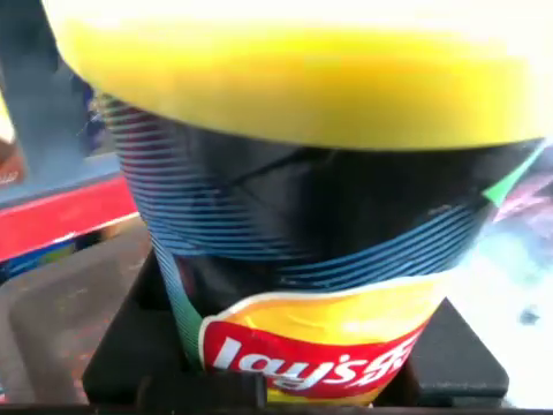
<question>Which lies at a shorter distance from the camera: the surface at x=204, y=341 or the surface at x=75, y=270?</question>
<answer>the surface at x=204, y=341</answer>
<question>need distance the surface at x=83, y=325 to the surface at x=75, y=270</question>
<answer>5.8 cm</answer>
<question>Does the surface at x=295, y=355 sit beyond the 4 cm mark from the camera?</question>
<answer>yes</answer>
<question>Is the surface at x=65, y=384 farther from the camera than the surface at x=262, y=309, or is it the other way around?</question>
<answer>the surface at x=65, y=384</answer>
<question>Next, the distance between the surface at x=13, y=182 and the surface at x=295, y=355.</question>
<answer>30.3 cm</answer>
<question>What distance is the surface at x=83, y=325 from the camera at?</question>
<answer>35.1 cm</answer>
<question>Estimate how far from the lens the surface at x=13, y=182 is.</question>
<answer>28.0 cm</answer>
